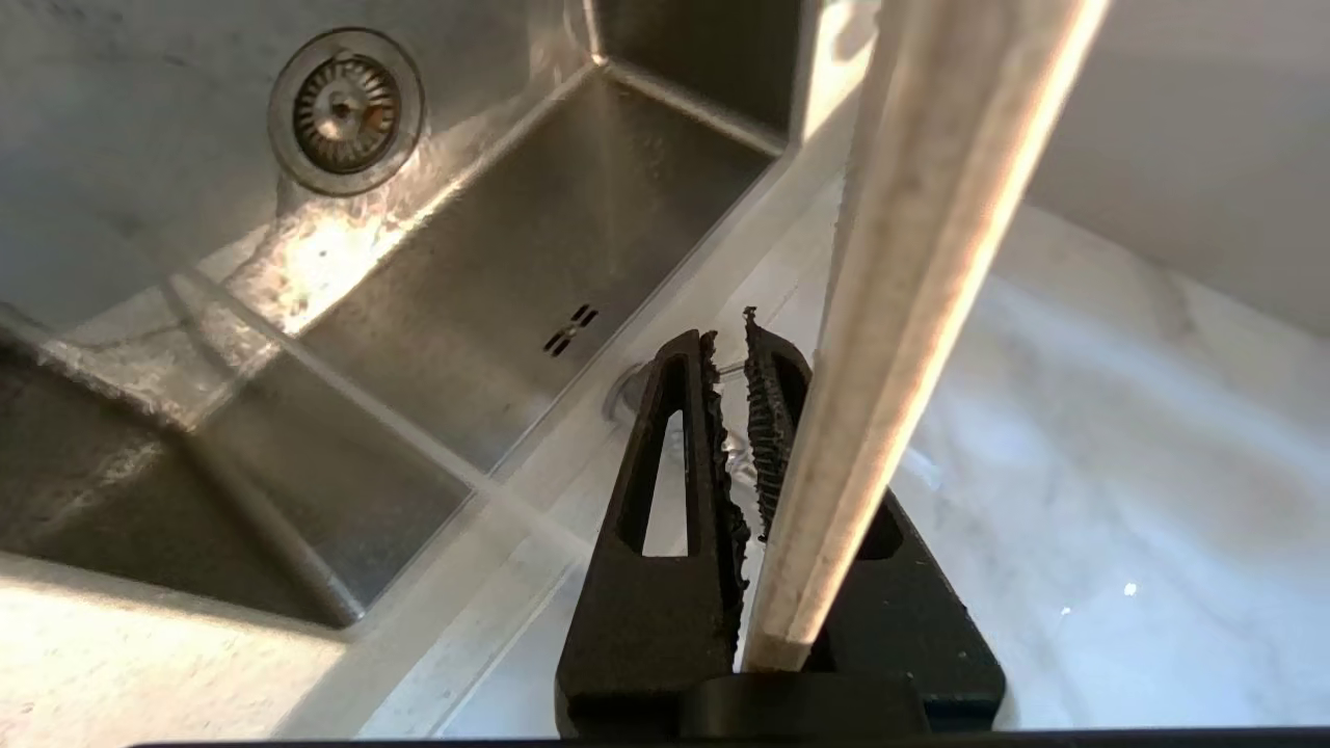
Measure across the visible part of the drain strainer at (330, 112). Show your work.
Physical size ≈ 11.0 cm
Edges: (269, 112), (422, 112)
Apparent size = 422 − 269 = 153 px
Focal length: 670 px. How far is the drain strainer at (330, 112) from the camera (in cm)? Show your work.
Depth = focal length × physical size ÷ apparent size = 670 × 11.0 ÷ 153 = 48.2 cm
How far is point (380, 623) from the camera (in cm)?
42.6
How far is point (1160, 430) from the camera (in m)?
0.55
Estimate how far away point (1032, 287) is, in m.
0.62
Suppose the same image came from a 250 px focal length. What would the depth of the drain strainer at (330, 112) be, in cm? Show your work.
Depth = focal length × physical size ÷ apparent size = 250 × 11.0 ÷ 153 = 18.0 cm
